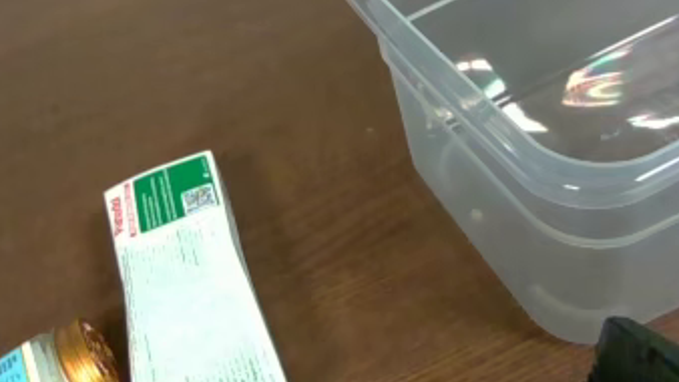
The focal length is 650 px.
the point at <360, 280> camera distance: 25.9 cm.
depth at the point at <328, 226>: 28.0 cm.
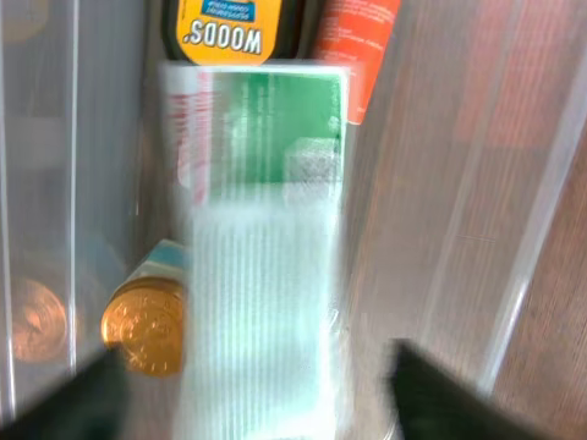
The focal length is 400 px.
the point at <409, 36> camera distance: 18.0 cm.
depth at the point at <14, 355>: 20.4 cm.
